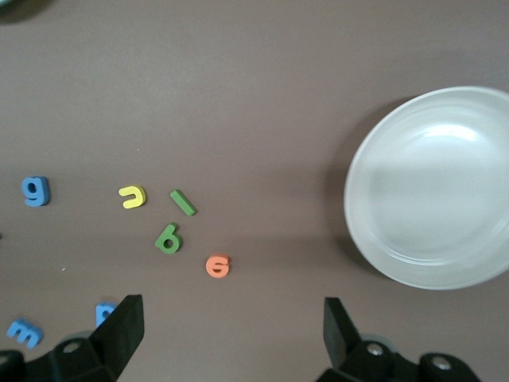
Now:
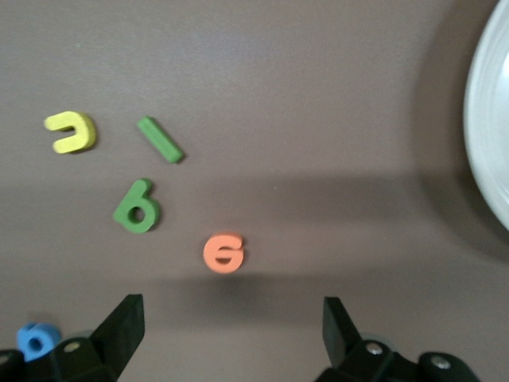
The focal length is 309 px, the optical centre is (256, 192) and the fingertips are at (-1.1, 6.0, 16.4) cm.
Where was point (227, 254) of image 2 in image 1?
[219, 267]
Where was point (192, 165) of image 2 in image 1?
[201, 217]
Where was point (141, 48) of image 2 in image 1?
[174, 151]
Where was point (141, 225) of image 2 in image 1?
[170, 249]
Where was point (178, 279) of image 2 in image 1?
[190, 280]
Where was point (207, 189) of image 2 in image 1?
[209, 230]
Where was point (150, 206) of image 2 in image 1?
[176, 239]
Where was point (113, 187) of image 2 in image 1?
[155, 227]
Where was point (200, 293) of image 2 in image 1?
[203, 289]
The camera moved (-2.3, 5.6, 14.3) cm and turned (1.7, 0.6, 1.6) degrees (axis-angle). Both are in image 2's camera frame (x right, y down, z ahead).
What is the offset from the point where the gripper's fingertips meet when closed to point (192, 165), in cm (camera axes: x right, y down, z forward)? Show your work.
Same point in image 1: (201, 217)
Lens distortion: small
Corrected for the turn = (201, 217) rotated by (-1.7, -0.6, -1.6) degrees = (198, 228)
Disparity in y = 228 − 165 = 63 px
Pixels from centre = 228 − 192 = 36 px
Depth = (focal length × move down − pixels from centre × move ahead) ÷ disparity = (309 × 5.6 − 36 × 14.3) ÷ 63 = (1730.4 − 514.8) ÷ 63 = 1215.6 ÷ 63 = 19.3 cm
Right of the camera = (x − centre x) × depth ÷ focal length = (192 − 256) × 19.3 ÷ 309 = -4.0 cm
Down from the camera = (y − centre y) × depth ÷ focal length = (165 − 192) × 19.3 ÷ 309 = -1.7 cm
From the fingertips = (right, down, depth) − fingertips = (-4.0, -1.7, 19.3) − (-1.1, 6.0, 16.4) = (-2.9, -7.7, 2.9) cm
Between the fingers? no
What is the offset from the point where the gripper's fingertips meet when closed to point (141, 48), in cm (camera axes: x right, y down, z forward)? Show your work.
Same point in image 1: (174, 151)
Lens distortion: small
Corrected for the turn = (174, 151) rotated by (-1.7, -0.6, -1.6) degrees = (170, 163)
Disparity in y = 163 − 48 = 115 px
Pixels from centre = 163 − 192 = -29 px
Depth = (focal length × move down − pixels from centre × move ahead) ÷ disparity = (309 × 5.6 − (-29) × 14.3) ÷ 115 = (1730.4 − (-414.7)) ÷ 115 = 2145.1 ÷ 115 = 18.7 cm
Right of the camera ≈ -7.0 cm
Down from the camera ≈ -8.8 cm
From the fingertips = (right, down, depth) − fingertips = (-7.0, -8.8, 18.7) − (-1.1, 6.0, 16.4) = (-5.9, -14.8, 2.3) cm
Between the fingers? no
